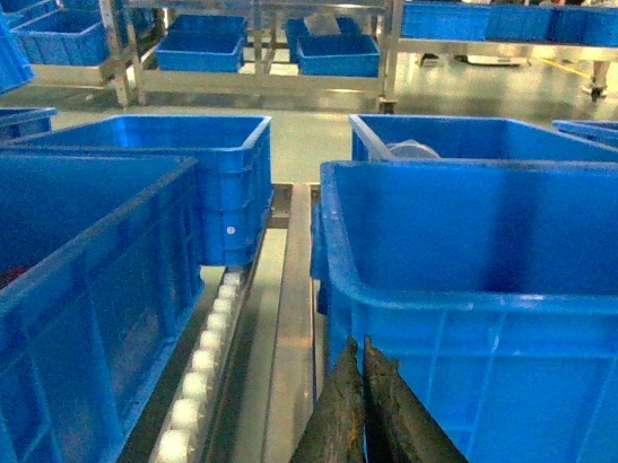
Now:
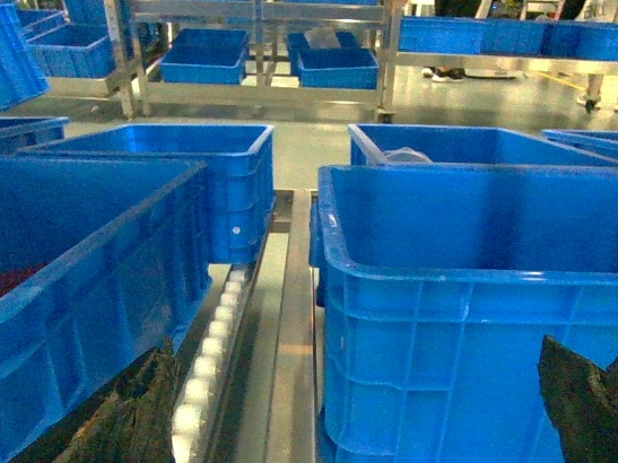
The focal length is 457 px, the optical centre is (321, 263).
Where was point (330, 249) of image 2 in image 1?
[335, 265]
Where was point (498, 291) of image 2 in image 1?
[531, 322]
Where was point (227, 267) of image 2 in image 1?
[221, 269]
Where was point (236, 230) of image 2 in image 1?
[231, 231]
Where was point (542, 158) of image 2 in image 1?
[556, 152]
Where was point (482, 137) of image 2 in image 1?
[490, 128]
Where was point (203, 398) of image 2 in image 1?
[193, 420]
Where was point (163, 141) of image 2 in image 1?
[155, 133]
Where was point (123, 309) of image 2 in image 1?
[98, 331]
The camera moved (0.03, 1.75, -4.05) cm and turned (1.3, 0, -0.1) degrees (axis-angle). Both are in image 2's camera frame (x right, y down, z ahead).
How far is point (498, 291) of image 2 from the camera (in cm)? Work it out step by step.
In image 1: (531, 322)
Lens distortion: small
Without the rotation = (531, 322) rotated by (-1.3, 0, 0.1) degrees = (532, 333)
Shift in y = 333 - 291 = 42 px
Pixels from centre = 333 - 263 = 70 px
Depth = (focal length * move down - pixels from centre * move ahead) / shift = (457 * 1.75 - 70 * (-4.05)) / 42 = (799.75 - (-283.5)) / 42 = 1083.25 / 42 = 25.8 cm
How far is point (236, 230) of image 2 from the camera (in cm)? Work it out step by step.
In image 1: (231, 231)
Lens distortion: small
Without the rotation = (231, 231) rotated by (-1.3, 0, 0.1) degrees = (231, 241)
Shift in y = 241 - 230 = 11 px
Pixels from centre = 241 - 263 = -22 px
Depth = (focal length * move down - pixels from centre * move ahead) / shift = (457 * 1.75 - (-22) * (-4.05)) / 11 = (799.75 - 89.1) / 11 = 710.65 / 11 = 64.6 cm
